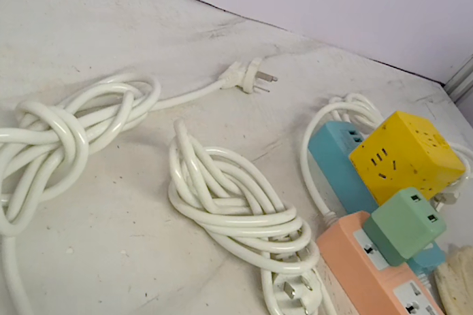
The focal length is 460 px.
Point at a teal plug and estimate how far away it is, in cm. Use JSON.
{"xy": [405, 222], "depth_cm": 35.1}
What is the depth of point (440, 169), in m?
0.377
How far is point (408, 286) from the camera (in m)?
0.360
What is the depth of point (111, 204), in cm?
31.4
